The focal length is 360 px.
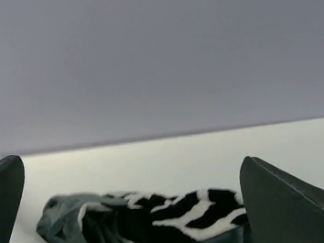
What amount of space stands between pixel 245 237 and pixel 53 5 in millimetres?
496

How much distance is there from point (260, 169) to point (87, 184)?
2.335 feet

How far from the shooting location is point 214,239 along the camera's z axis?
23.92 inches

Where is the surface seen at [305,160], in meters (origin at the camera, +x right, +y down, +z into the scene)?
(0.282, 0.078, 0.748)

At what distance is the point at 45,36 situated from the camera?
2.100ft

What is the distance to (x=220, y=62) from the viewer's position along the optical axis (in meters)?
0.69

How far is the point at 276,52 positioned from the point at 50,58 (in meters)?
0.42

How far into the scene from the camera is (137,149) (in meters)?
0.85

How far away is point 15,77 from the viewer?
71.1 centimetres

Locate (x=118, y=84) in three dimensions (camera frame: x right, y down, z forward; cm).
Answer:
(-8.9, -7.5, 72.7)

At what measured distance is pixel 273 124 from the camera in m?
0.82

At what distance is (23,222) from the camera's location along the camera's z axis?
0.76 m

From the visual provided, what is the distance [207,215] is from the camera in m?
0.64

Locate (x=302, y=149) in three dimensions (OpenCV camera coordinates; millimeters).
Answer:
(284, 56, 769)

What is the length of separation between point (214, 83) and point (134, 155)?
9.88 inches

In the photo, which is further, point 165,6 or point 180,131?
point 180,131

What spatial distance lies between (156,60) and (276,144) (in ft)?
1.03

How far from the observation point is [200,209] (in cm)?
65.3

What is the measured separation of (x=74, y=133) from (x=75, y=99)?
0.11 m
